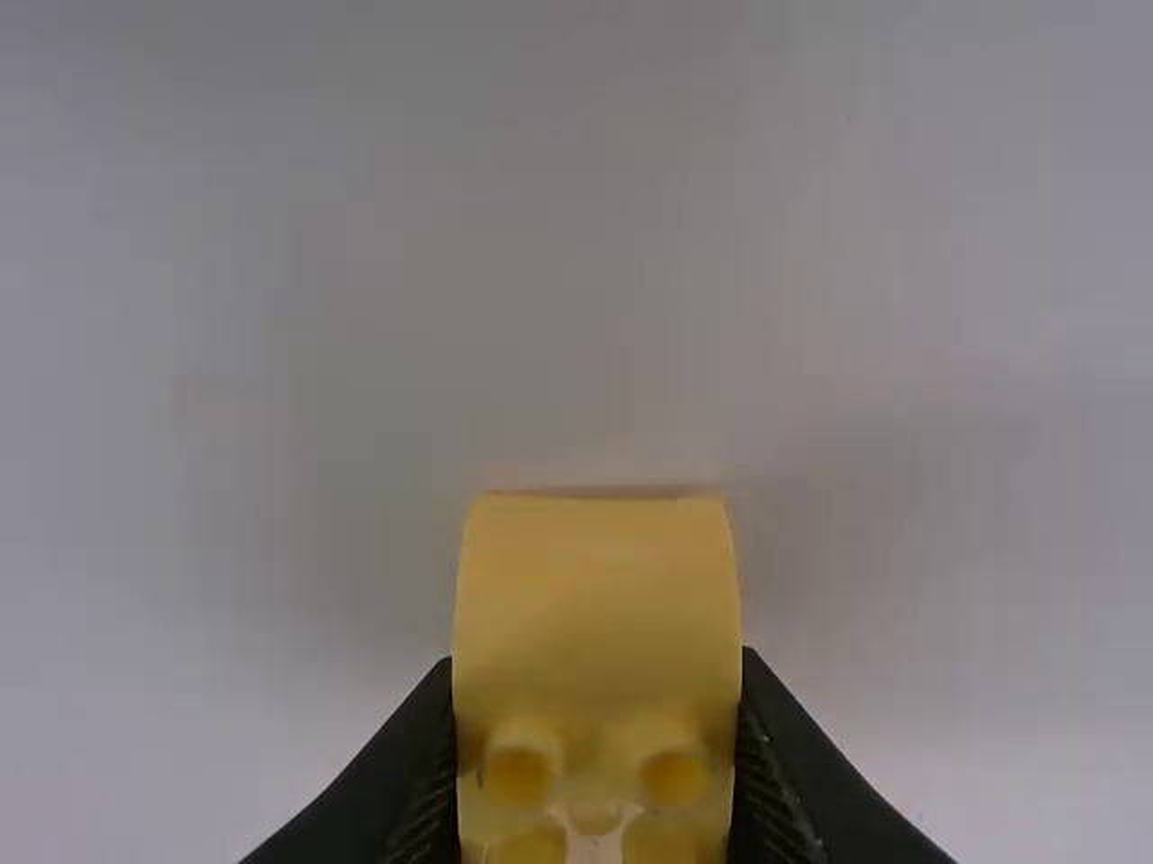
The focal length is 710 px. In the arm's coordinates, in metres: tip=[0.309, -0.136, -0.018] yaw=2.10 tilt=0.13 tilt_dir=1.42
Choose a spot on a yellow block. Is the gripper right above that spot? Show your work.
Yellow block: at (597, 612)
Spot straight below the gripper: (595, 693)
Gap right in the picture ≈ 0.000 m
Gap up in the picture ≈ 0.024 m
Picture right, in the arm's axes = (cos(yaw), sin(yaw)) = (cos(2.10), sin(2.10)) = (-0.505, 0.863)
Picture up, in the arm's axes = (-sin(yaw), cos(yaw)) = (-0.863, -0.505)
Move = gap right * picture right + gap up * picture up = 0.000 * (-0.505, 0.863) + 0.024 * (-0.863, -0.505) = (-0.021, -0.012) m
Target = tip + move = (0.309, -0.136) + (-0.021, -0.012) = (0.288, -0.148) m
Length of the move = sqrt((-0.021)^2 + (-0.012)^2) = 0.024 m
Lined up (within 0.02 m)? 0.024 >= 0.02, so no
